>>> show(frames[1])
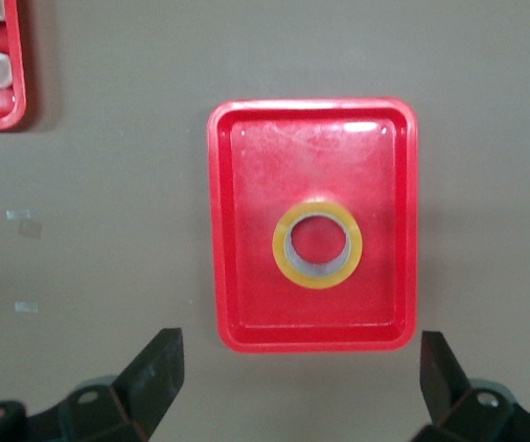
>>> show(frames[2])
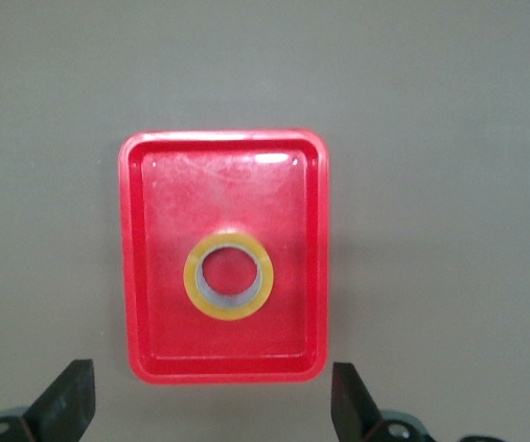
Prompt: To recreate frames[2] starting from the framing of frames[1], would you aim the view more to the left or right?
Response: right

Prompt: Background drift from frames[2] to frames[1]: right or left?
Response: right

